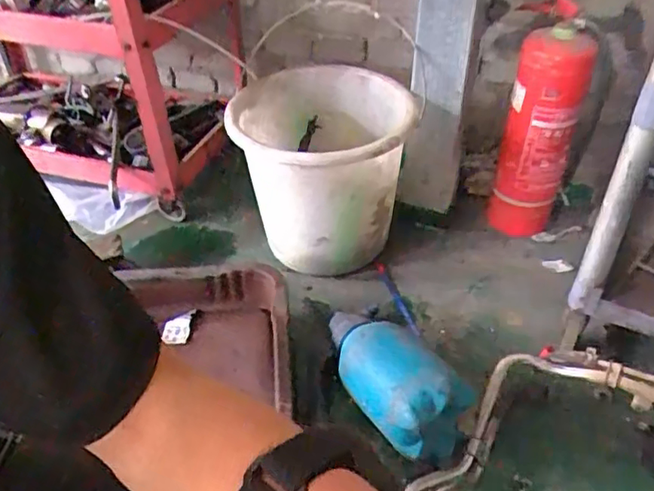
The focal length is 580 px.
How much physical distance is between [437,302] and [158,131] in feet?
2.008

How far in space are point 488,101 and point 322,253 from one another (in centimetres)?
46.5

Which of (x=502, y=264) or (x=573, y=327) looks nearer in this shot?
(x=573, y=327)

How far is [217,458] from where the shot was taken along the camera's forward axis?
0.831 ft

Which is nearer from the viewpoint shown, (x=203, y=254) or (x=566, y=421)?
(x=566, y=421)

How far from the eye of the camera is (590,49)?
94.3 centimetres

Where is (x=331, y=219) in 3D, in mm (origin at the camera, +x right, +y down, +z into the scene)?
(8, -45, 1002)

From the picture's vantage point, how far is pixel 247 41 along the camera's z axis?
50.00 inches

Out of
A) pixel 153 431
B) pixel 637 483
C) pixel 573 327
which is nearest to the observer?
pixel 153 431

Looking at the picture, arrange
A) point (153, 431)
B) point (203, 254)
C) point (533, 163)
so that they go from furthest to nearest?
point (203, 254) → point (533, 163) → point (153, 431)

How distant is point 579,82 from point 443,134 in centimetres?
24.7

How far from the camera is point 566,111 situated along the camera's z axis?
1.038 metres

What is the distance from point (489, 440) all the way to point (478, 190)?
582 mm

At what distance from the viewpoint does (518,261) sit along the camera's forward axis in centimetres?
111.8

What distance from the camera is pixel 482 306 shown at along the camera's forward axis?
1.044m

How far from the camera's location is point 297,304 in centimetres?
105.4

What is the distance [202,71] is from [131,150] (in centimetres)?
30.5

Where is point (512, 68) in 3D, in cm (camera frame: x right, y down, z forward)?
(35.1, -33.4, 109.5)

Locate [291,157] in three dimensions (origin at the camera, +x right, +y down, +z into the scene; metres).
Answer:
(-0.053, -0.133, 0.878)

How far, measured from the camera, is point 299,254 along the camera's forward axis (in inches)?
42.32

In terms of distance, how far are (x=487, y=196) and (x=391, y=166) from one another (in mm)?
394

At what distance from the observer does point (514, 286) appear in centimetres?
107.4

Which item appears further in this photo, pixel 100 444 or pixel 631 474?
pixel 631 474
